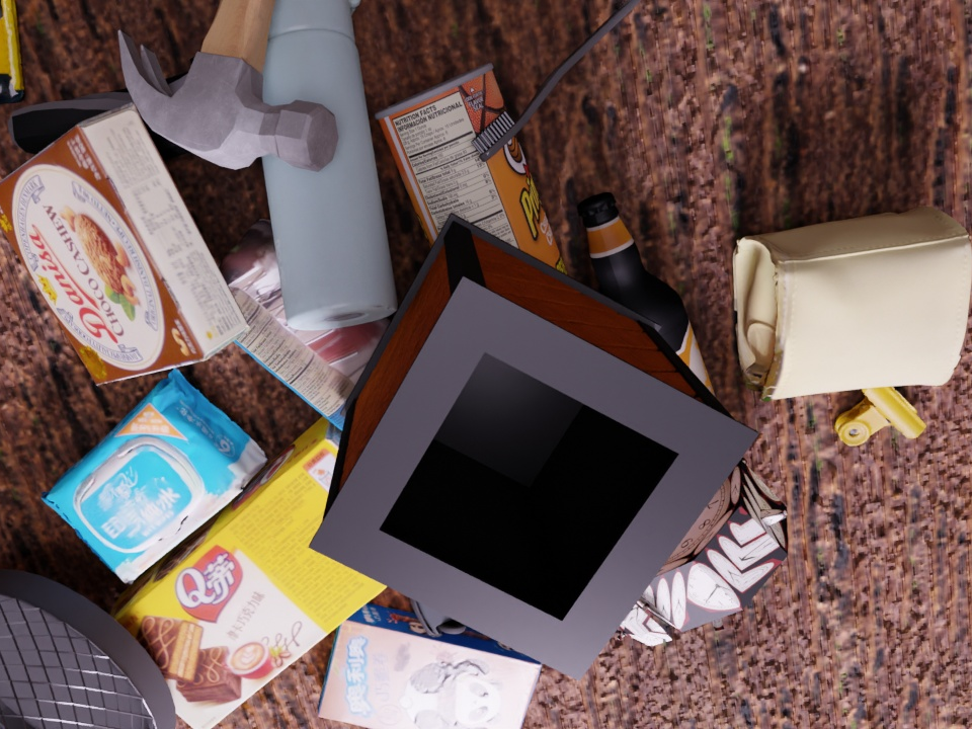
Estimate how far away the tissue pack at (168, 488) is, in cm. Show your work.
Opposite edges: (87, 546), (224, 413)
True size ≈ 13.2 cm
Size in the image = sqrt((224 - 87)^2 + (546 - 413)^2) = 191 px
Focal length ≈ 930 px
Distance from the camera = focal length * true size / size in the image = 930 * 13.2 / 191 = 64.3 cm
